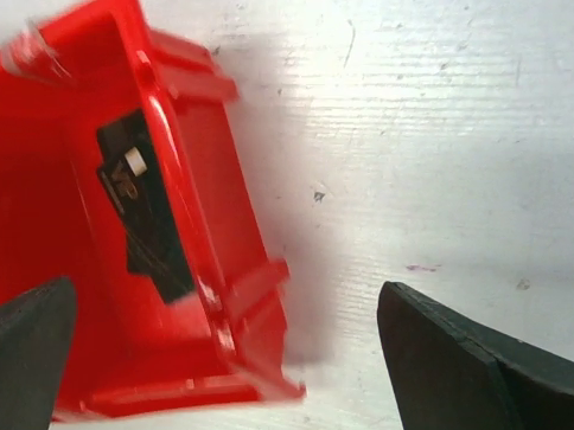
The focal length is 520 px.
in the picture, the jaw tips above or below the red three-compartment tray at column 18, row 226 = Below.
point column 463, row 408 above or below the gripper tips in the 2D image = Below.
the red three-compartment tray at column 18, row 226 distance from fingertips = 5.7 in.
